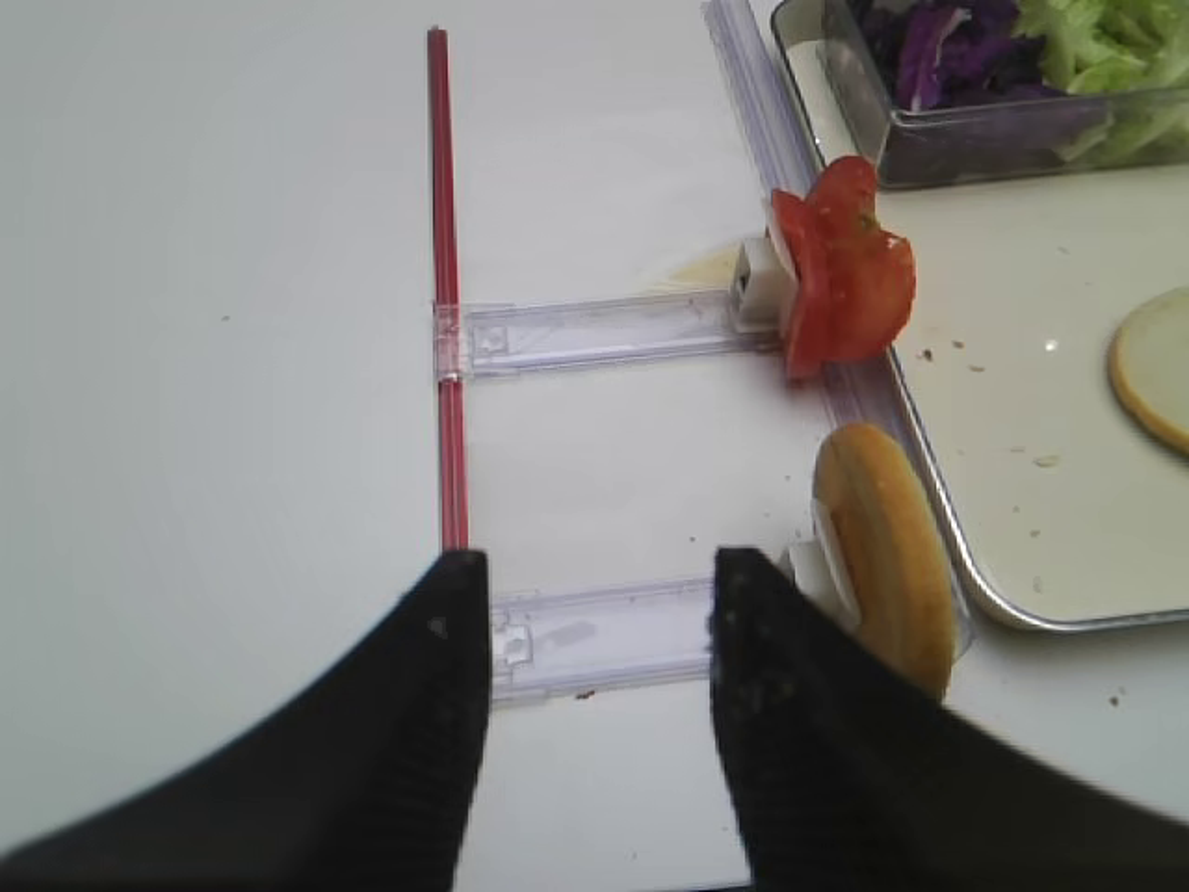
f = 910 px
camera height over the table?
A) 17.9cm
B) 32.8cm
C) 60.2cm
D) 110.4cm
B)
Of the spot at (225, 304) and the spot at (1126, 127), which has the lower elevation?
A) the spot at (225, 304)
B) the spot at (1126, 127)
A)
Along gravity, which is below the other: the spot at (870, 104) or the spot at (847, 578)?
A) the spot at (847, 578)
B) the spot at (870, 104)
B)
